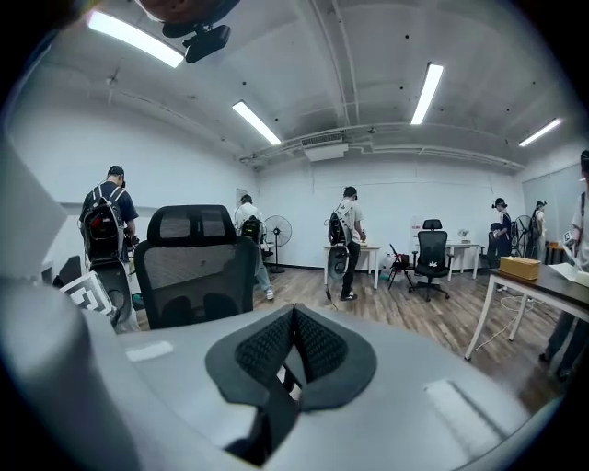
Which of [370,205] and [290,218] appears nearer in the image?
[370,205]

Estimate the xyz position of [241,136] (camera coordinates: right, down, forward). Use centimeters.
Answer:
(-125.8, -236.4, 281.2)

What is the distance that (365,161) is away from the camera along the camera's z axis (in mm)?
3001

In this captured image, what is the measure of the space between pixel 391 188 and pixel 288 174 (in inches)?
107.64

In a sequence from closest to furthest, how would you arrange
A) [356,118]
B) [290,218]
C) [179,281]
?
[179,281] → [356,118] → [290,218]

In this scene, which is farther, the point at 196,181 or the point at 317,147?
the point at 317,147

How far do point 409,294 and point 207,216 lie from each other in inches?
107.21

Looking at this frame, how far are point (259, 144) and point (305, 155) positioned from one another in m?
1.291

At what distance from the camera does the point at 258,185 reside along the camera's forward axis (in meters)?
4.251

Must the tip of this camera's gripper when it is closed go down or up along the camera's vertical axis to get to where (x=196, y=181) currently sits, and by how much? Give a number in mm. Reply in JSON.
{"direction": "up", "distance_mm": 1159}

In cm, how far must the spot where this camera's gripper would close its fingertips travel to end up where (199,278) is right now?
54.4

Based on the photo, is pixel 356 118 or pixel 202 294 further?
pixel 356 118

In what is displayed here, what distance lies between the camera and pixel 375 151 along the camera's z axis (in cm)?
254.3

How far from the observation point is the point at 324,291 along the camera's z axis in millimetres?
2275

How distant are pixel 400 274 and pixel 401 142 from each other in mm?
3053

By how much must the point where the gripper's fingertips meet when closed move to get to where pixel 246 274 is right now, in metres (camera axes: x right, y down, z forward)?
(-0.196, 0.115, 0.456)

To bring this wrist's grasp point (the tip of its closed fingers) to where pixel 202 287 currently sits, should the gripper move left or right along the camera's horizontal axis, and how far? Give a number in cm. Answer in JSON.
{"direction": "left", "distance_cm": 35.9}

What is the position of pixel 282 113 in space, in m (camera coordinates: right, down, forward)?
(-0.248, -2.507, 2.325)

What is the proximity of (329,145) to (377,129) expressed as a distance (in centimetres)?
118.1

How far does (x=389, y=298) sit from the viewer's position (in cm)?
176.5

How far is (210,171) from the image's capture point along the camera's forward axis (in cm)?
269.2

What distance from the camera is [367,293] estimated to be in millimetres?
2025

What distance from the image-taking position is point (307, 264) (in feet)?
11.966

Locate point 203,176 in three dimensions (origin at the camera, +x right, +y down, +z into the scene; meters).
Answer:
(-1.943, -1.273, 2.563)

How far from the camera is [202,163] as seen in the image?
2474 mm

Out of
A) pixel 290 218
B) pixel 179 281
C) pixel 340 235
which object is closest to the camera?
pixel 179 281

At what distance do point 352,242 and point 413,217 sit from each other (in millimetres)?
2132
